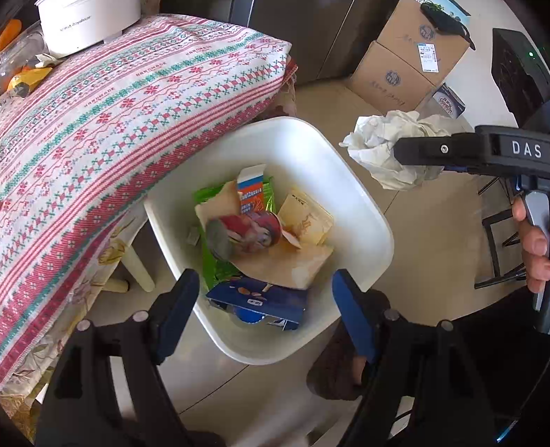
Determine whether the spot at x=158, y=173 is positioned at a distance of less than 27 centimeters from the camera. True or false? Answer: true
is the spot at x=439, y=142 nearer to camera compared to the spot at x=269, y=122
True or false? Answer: true
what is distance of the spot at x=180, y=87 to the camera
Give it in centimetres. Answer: 16 centimeters
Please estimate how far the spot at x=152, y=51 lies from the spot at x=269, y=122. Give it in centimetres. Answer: 20 centimeters
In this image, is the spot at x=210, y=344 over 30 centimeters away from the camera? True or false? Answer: true
